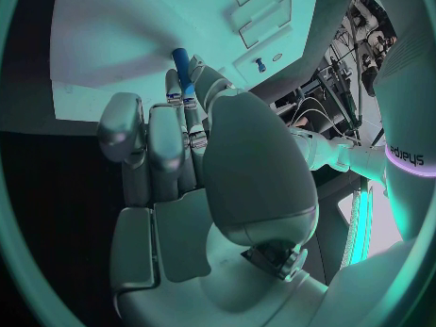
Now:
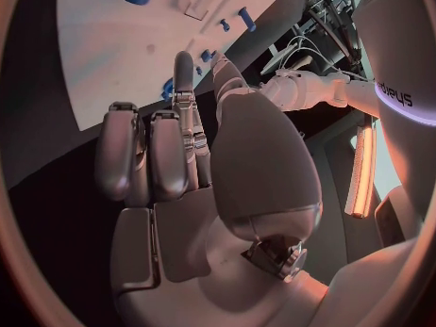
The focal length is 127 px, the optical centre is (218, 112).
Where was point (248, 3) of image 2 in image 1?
[284, 51]
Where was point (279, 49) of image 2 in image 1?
[278, 106]
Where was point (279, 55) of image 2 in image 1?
[277, 111]
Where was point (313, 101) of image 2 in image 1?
[320, 163]
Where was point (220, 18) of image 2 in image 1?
[258, 56]
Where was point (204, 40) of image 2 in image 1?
[233, 73]
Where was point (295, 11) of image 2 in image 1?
[308, 73]
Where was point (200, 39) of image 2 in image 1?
[230, 71]
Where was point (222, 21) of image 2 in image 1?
[258, 60]
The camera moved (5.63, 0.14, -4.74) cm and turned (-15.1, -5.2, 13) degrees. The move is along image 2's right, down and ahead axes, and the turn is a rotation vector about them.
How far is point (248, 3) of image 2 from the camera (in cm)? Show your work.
In image 1: (284, 51)
Lens distortion: too large to triangulate
Depth by eye ≈ 22.6 cm
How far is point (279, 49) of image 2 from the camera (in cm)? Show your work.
In image 1: (278, 106)
Lens distortion: too large to triangulate
Depth by eye ≈ 153.0 cm
